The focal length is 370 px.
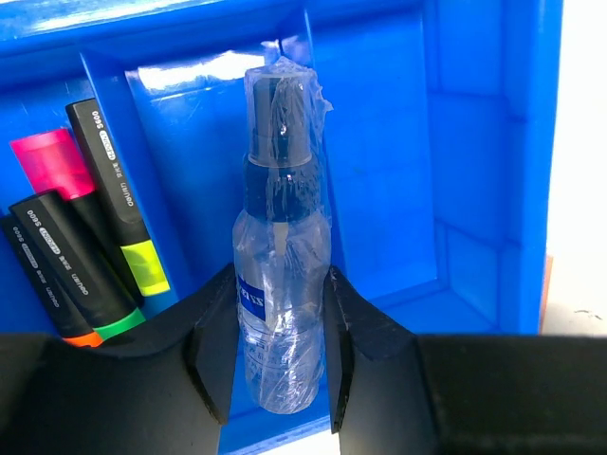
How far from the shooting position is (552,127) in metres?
0.153

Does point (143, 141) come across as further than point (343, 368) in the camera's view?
Yes

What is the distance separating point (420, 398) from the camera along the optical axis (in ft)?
0.132

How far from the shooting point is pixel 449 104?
204 mm

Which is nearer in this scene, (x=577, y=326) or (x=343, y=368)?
(x=343, y=368)

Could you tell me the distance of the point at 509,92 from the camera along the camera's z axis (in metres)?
0.159

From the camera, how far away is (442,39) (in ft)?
0.634

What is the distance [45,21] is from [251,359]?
132mm

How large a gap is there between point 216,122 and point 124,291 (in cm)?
10.4

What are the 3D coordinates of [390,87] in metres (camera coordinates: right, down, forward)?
(0.054, -0.083, 0.213)

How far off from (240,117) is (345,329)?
0.151 m

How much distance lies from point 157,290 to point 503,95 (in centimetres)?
19.9

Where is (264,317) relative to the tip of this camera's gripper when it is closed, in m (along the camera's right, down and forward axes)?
(-0.006, 0.015, -0.014)

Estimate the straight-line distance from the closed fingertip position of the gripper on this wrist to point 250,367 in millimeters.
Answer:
42

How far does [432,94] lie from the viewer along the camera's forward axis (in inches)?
8.47

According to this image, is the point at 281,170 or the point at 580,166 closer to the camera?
the point at 281,170

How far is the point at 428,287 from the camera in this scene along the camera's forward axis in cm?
26.0

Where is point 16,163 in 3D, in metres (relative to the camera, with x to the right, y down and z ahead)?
(-0.141, -0.034, 0.185)

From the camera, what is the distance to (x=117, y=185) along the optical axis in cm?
18.6

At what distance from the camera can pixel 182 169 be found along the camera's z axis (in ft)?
0.668

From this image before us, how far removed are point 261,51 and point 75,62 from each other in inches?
3.40

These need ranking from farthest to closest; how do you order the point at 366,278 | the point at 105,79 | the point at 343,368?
the point at 366,278
the point at 105,79
the point at 343,368

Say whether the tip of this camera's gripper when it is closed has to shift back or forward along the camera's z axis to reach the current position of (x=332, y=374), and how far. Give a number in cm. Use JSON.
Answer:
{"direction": "back", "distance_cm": 4.4}

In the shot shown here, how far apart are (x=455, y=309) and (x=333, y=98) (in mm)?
151

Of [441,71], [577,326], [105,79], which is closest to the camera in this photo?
[105,79]

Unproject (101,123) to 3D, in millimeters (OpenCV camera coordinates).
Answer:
(-93, -51, 177)

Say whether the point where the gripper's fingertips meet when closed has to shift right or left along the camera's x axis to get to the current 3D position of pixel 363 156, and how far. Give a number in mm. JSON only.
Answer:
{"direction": "right", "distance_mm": 46}
